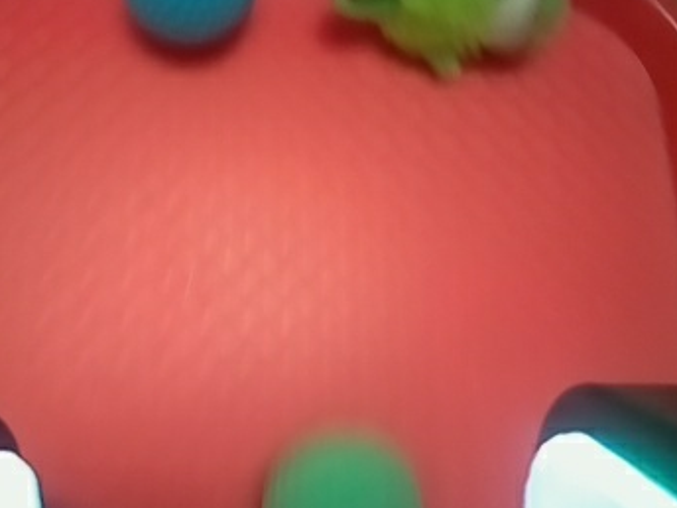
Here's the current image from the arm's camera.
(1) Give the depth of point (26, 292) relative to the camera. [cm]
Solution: About 18 centimeters
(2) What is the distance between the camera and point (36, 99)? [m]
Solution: About 0.20 meters
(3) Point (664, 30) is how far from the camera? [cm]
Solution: About 23 centimeters
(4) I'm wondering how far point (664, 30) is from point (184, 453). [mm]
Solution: About 216 millimeters
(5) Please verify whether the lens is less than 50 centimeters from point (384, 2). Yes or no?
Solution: Yes
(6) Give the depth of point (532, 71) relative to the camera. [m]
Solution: About 0.23 meters
